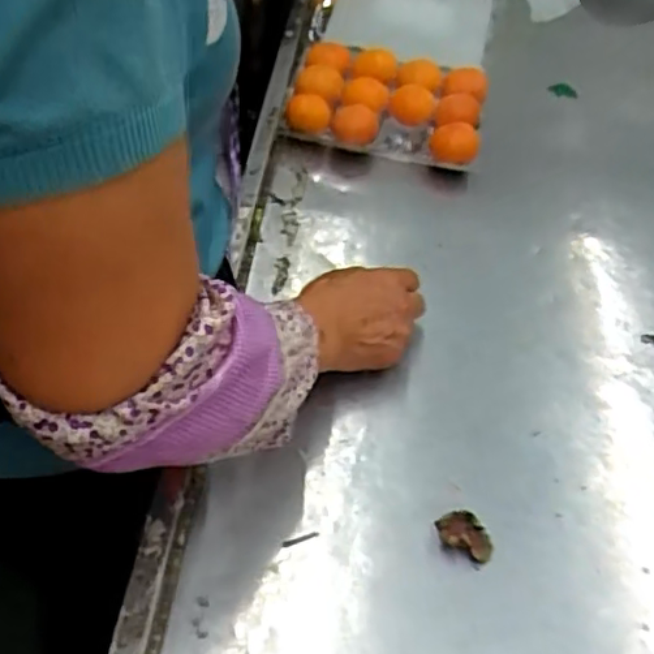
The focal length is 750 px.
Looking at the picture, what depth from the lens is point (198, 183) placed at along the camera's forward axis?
0.45 m

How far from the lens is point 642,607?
1.683 feet

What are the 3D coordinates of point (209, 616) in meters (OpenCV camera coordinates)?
(-0.077, 0.190, 0.493)

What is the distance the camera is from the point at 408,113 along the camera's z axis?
0.81 m

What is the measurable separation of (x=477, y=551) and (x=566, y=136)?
472 millimetres

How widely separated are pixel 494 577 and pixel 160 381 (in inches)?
12.32

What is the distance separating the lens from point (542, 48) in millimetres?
902

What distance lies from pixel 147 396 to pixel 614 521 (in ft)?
1.27

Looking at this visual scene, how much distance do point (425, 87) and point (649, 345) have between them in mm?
370

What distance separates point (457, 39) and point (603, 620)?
654 mm

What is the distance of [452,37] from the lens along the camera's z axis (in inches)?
34.81

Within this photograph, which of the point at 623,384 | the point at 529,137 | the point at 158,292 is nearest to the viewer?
the point at 158,292

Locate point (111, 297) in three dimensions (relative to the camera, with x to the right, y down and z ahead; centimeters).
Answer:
(-8.6, -1.2, 30.0)

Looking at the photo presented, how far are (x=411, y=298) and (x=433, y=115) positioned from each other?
0.907 feet

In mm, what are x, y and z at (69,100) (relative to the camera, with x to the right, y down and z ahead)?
(-81, -71, 234)

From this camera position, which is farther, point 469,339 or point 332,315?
point 469,339

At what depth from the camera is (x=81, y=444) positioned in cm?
33.0

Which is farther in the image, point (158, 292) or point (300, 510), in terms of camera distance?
point (300, 510)

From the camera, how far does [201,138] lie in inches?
16.81

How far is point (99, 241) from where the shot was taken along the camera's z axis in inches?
10.94

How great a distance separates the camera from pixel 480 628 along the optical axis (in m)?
0.50

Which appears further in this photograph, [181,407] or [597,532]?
[597,532]

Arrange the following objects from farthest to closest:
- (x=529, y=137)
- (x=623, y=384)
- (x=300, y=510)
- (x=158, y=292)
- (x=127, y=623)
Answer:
(x=529, y=137) > (x=623, y=384) > (x=300, y=510) > (x=127, y=623) > (x=158, y=292)
